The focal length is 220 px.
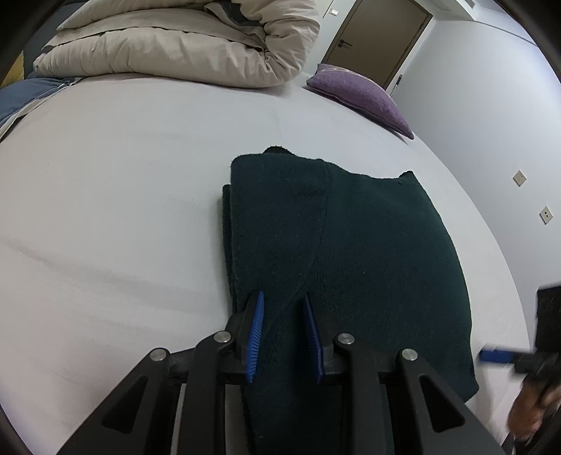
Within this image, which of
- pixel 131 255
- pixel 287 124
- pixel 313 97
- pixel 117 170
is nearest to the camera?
pixel 131 255

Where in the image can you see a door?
(375, 39)

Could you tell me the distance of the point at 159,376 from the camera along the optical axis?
2.16 inches

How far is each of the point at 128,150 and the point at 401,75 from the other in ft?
10.459

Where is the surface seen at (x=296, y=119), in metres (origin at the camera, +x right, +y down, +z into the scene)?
(0.030, -0.227, 0.352)

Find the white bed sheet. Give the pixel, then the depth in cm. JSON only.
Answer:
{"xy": [123, 196], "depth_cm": 13.8}

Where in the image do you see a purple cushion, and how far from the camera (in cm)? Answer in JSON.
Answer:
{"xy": [365, 95], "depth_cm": 57.4}

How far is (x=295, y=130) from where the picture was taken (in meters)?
0.316

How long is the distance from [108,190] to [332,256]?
19.1cm

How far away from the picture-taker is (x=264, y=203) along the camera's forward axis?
16.0 cm

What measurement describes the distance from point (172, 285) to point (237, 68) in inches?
17.28

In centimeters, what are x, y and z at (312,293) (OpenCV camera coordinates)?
(1.9, 3.1, 12.5)

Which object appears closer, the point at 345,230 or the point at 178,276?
the point at 178,276

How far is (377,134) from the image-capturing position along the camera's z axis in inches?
20.12

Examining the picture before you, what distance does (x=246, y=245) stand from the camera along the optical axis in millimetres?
138

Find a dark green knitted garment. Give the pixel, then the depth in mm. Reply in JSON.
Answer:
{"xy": [337, 252], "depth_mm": 157}

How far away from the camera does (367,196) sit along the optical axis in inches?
7.99

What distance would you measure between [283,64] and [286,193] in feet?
1.182

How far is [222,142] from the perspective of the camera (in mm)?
225

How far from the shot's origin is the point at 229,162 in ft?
0.680

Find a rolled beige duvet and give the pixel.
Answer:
(182, 42)

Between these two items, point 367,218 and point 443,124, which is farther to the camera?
point 443,124
